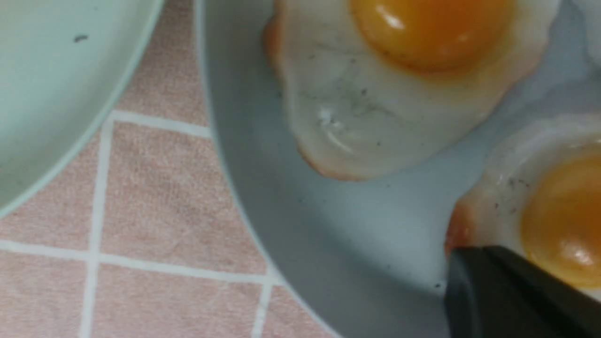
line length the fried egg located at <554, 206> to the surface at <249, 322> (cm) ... 9
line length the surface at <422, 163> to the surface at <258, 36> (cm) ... 6
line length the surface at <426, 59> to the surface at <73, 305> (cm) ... 12
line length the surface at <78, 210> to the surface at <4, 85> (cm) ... 3
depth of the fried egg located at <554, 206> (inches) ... 4
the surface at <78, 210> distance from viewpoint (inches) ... 4
